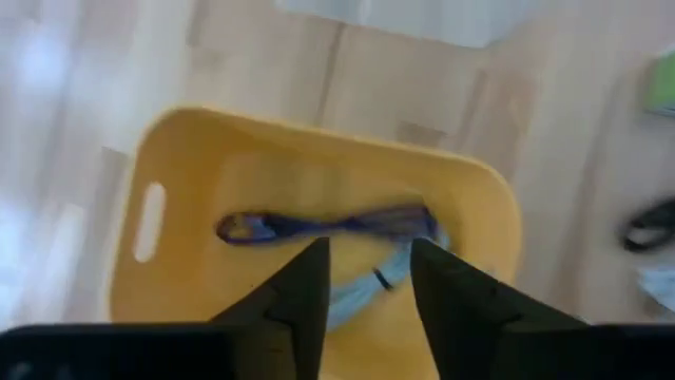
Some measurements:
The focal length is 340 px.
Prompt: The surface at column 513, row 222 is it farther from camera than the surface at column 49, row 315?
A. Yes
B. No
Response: B

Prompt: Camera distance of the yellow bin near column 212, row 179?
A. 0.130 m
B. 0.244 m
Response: B

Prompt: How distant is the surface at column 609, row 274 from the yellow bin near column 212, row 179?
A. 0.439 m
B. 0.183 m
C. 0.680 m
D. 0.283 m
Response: D

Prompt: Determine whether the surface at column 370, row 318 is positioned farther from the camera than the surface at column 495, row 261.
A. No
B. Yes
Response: B

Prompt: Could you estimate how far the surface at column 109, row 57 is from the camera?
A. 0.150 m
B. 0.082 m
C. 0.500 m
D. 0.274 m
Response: D

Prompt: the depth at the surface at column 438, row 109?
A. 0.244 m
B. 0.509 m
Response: A

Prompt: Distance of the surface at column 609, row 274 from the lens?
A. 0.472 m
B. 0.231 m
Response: B

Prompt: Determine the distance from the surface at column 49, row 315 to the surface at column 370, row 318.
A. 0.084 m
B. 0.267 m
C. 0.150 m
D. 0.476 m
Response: B

